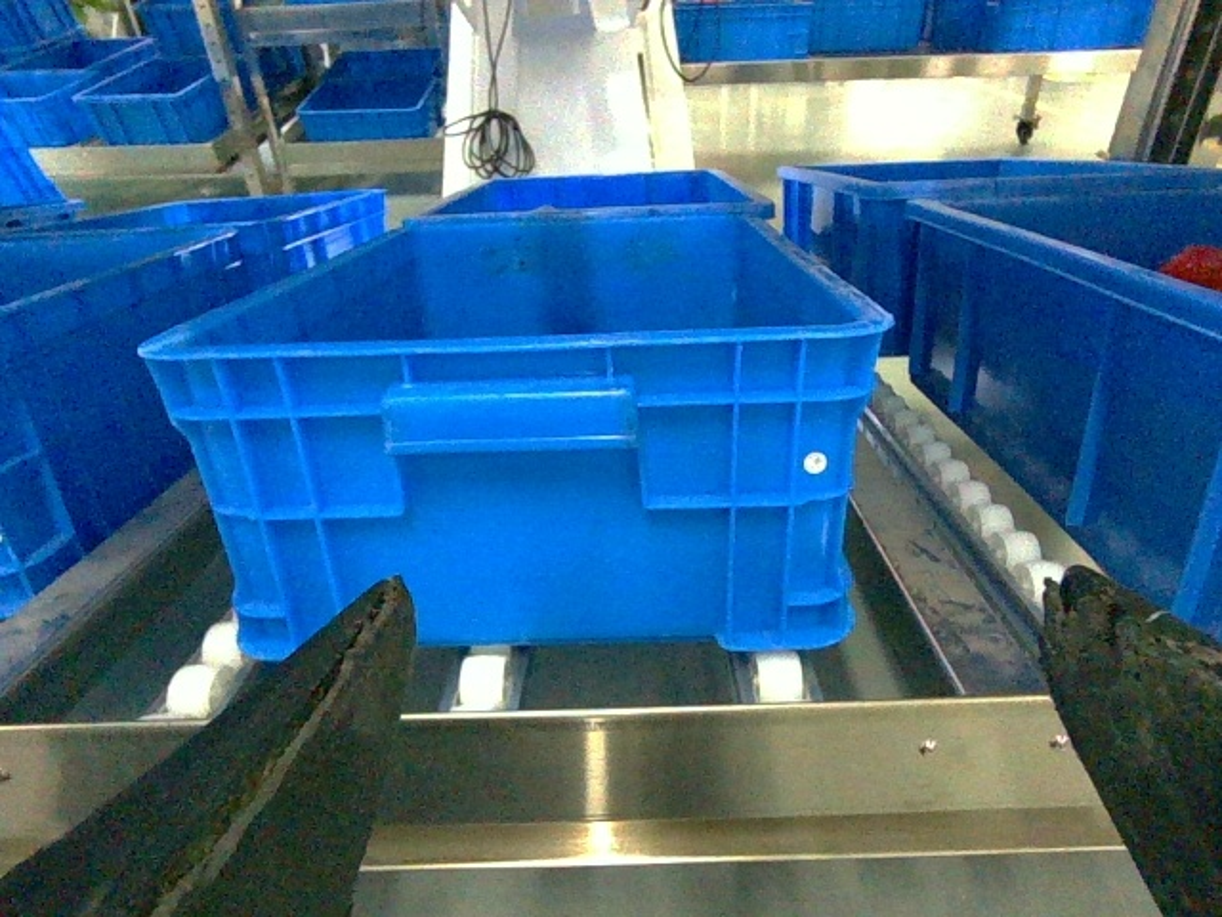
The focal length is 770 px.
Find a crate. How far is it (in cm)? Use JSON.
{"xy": [579, 421], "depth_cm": 31.2}
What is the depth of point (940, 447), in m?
0.63
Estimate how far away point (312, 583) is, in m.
0.37
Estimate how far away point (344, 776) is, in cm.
8.1
